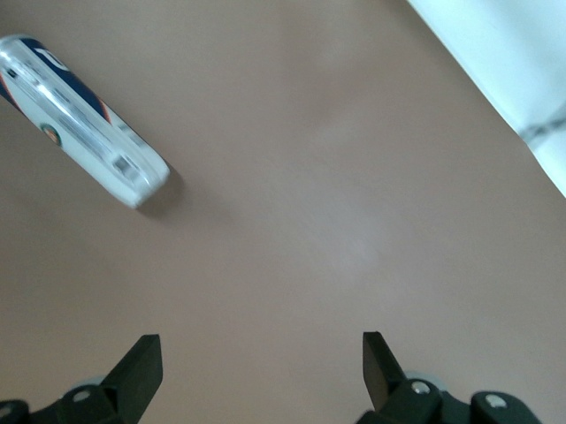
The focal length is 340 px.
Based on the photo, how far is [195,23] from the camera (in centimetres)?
44.0

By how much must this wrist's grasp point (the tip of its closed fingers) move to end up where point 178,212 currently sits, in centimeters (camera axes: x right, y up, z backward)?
(-13.7, 6.1, -30.8)

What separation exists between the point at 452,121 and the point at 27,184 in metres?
0.594

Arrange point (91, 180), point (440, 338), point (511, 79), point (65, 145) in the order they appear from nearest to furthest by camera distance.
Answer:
point (65, 145)
point (91, 180)
point (511, 79)
point (440, 338)

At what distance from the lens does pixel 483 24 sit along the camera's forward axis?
47.4cm

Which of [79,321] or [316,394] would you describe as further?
[316,394]

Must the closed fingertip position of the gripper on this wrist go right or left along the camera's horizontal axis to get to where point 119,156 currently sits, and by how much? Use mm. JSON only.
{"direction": "left", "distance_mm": 177}

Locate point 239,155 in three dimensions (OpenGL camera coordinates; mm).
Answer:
(-63, 79, -472)

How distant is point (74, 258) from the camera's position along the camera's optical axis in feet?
1.517

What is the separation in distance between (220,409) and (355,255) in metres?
0.312

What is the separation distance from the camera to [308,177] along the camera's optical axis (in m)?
0.489

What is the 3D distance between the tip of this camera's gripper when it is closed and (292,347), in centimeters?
38.6

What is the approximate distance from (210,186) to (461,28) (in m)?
0.417

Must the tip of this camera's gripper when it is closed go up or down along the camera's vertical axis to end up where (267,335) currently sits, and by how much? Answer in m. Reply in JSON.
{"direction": "down", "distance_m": 0.123}

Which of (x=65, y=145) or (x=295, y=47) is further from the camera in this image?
(x=295, y=47)

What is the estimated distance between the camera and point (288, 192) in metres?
0.488

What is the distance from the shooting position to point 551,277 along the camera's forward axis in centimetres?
55.9

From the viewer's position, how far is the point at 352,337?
0.531m

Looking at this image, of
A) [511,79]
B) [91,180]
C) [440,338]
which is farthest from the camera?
[440,338]

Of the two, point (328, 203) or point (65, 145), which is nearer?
point (65, 145)

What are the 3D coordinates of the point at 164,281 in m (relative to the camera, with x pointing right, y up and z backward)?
(-0.170, -0.096, -0.482)

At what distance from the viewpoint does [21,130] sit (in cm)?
43.2

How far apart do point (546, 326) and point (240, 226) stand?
54.1cm

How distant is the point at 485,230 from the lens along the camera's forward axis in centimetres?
53.4

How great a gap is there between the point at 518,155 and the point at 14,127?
0.710 meters

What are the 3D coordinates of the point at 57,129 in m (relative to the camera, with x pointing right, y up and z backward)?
(-0.248, 0.092, -0.370)

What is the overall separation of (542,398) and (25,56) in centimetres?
89.9
